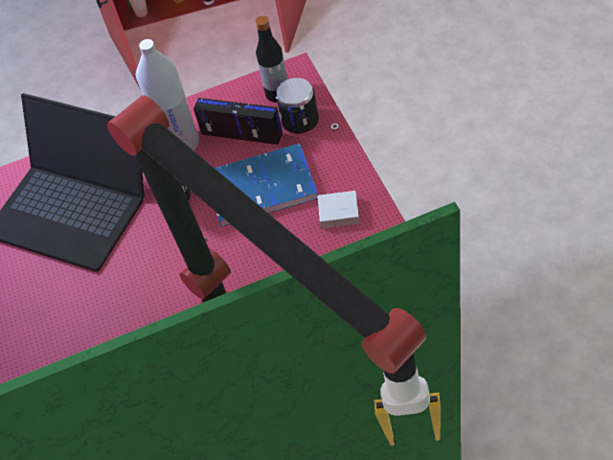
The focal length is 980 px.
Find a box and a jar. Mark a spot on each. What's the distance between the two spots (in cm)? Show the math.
Box: pixel (338, 209), depth ≈ 208.7 cm
Jar: pixel (297, 105), depth ≈ 218.7 cm
Gap across the image ≈ 24.9 cm
Depth gap = 218.7 − 208.7 = 10.0 cm
Distance = √(gap across the image² + depth gap²) = √(24.9² + 10.0²) = 26.8 cm
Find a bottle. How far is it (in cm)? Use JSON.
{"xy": [166, 92], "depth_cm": 210.6}
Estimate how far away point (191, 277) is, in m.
1.831
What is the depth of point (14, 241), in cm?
216.9
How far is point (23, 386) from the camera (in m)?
1.600
